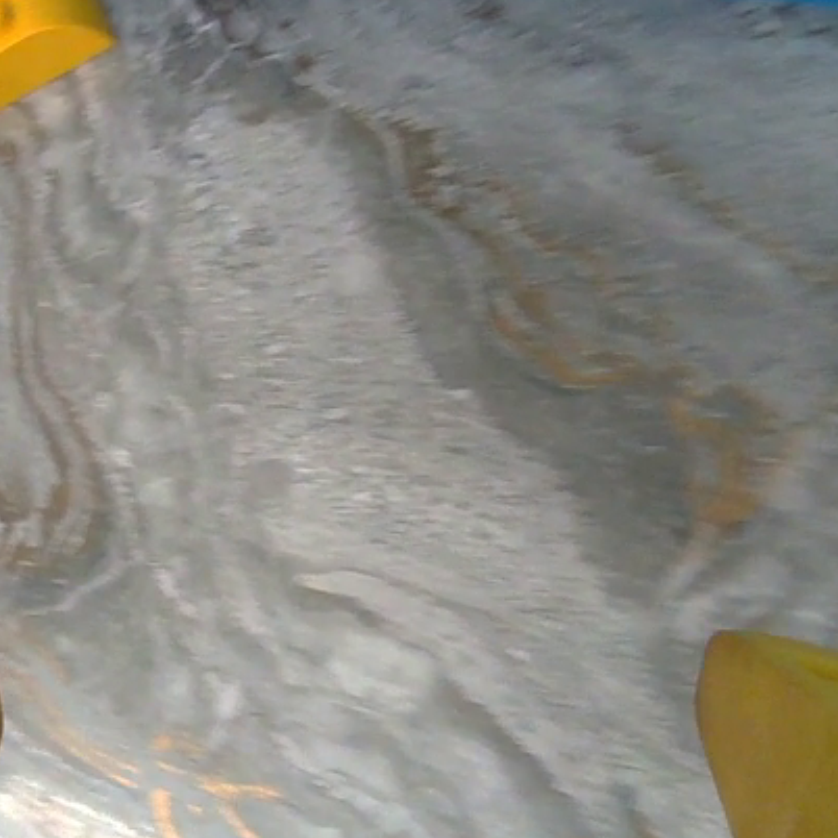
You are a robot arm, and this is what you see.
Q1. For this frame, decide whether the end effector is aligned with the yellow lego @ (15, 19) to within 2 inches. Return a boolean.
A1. False

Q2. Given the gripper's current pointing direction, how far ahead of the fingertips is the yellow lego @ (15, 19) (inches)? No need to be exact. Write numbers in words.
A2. Seven inches

